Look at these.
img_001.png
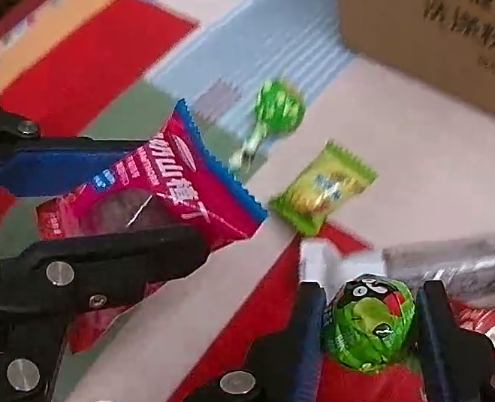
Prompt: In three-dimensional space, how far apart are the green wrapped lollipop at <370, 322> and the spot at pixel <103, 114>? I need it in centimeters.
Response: 21.9cm

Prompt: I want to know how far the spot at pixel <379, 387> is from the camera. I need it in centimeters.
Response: 16.4cm

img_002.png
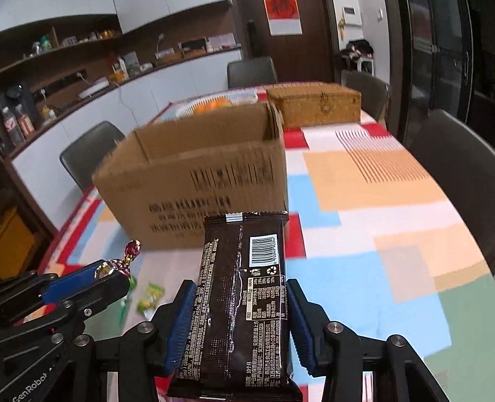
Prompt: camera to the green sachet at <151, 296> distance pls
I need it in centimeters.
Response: 24.7cm

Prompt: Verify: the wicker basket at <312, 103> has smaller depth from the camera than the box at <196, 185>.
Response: no

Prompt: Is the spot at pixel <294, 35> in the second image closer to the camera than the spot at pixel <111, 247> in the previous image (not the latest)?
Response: no

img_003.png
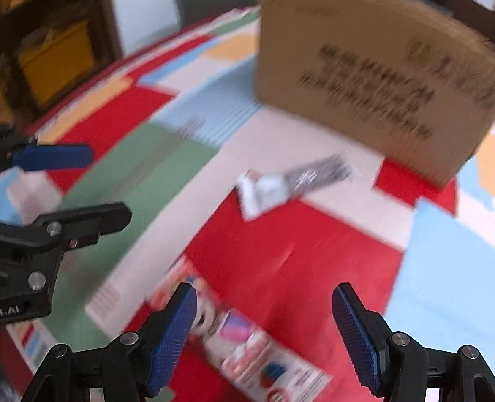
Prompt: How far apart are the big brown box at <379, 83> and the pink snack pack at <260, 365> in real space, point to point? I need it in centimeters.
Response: 22.8cm

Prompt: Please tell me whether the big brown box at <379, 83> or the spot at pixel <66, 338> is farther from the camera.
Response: the big brown box at <379, 83>

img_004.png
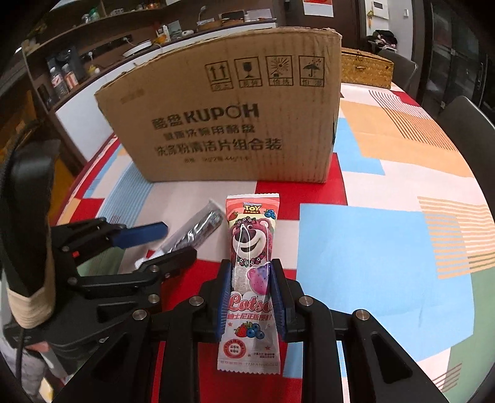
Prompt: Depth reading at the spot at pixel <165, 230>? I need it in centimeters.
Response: 17.7cm

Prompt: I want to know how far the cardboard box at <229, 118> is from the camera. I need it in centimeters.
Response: 14.0cm

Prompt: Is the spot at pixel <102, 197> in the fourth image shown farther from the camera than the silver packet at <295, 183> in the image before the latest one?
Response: yes

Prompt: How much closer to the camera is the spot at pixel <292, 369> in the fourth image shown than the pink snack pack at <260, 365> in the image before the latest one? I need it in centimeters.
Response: 2.5cm

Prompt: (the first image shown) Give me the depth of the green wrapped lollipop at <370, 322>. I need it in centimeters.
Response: 10.3cm

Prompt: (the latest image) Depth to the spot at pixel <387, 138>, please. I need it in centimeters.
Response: 22.5cm

